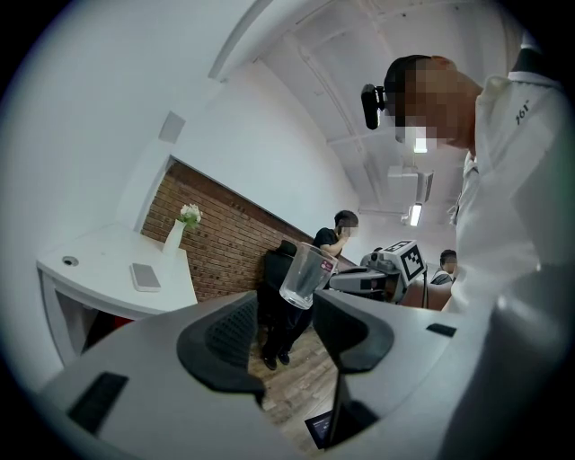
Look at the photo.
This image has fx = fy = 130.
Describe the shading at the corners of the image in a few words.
Dark, vignetted corners.

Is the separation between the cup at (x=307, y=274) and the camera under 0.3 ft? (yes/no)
No.

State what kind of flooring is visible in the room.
The floor has a light, wood-look plank surface.

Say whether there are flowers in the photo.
Yes, white flowers.

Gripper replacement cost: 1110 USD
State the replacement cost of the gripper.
The gripper costs 1110 USD to replace.

